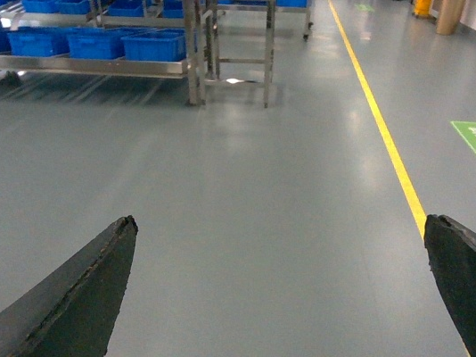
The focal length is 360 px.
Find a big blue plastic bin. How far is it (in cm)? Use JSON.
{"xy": [163, 45], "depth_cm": 229.4}
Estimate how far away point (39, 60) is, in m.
2.431
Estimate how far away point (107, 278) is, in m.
0.082
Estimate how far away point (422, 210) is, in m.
1.628
